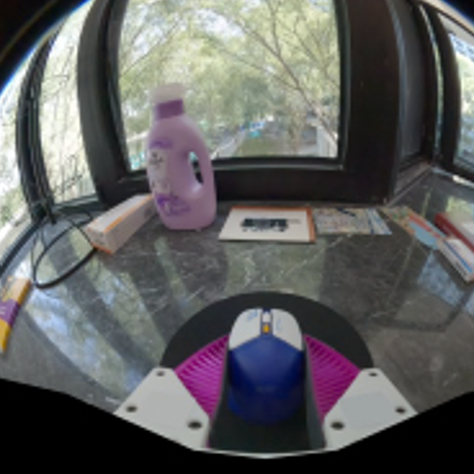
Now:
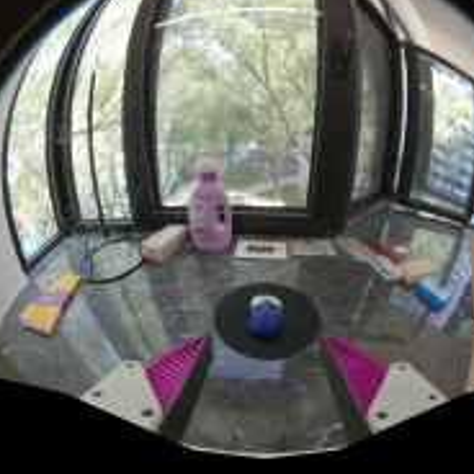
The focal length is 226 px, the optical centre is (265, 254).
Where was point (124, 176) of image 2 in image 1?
[83, 143]
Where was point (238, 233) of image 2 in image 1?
[230, 199]
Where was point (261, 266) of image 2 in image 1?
[266, 255]
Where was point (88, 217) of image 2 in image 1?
[59, 199]
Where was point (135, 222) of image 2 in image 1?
[99, 199]
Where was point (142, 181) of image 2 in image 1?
[99, 142]
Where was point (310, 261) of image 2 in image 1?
[350, 244]
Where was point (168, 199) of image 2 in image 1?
[136, 161]
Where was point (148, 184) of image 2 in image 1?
[105, 144]
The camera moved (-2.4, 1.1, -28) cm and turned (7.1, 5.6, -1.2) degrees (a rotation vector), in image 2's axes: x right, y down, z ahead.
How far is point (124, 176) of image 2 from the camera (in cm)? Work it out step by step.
Same point in image 1: (83, 143)
Lens distortion: too large to triangulate
Depth ≈ 67.2 cm
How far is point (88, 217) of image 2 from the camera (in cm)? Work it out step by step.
Same point in image 1: (59, 199)
Lens distortion: too large to triangulate
Depth ≈ 77.4 cm
